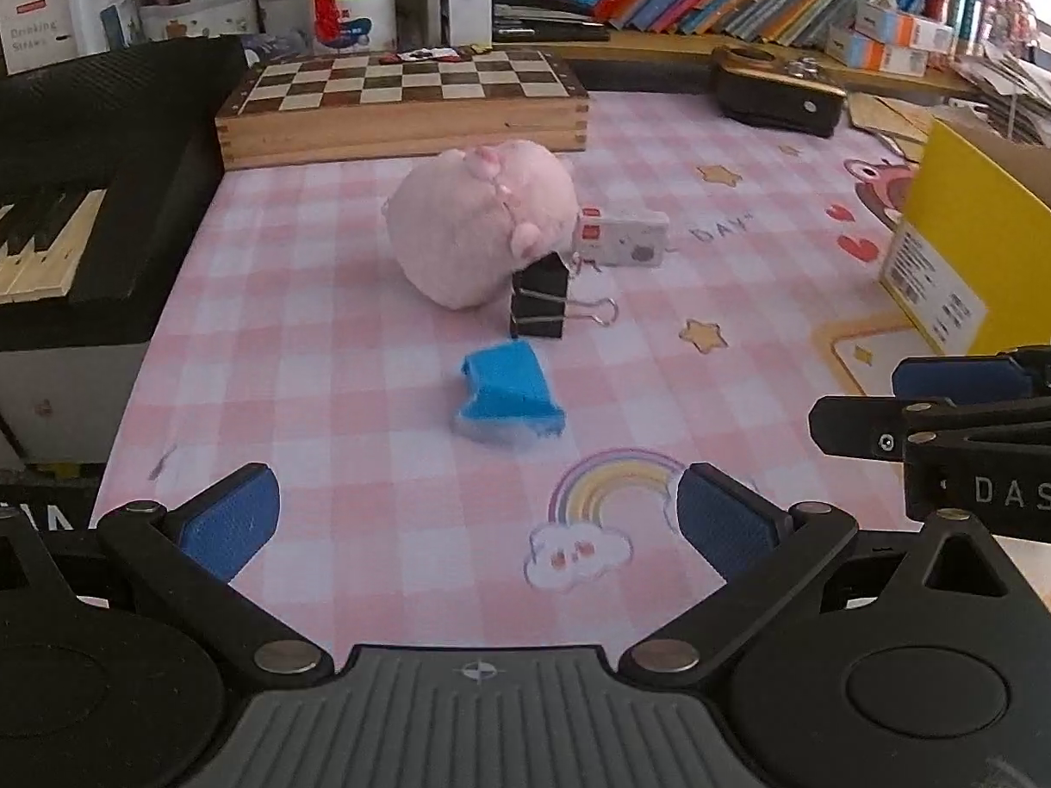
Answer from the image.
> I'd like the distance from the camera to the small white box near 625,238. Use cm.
36.5 cm
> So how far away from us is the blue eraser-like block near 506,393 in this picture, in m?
0.265 m
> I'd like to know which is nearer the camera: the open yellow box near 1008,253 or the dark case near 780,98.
The open yellow box
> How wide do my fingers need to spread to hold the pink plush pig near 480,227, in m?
0.070 m
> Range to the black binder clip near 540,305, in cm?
31.4 cm
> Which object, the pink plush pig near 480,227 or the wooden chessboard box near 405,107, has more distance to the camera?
The wooden chessboard box
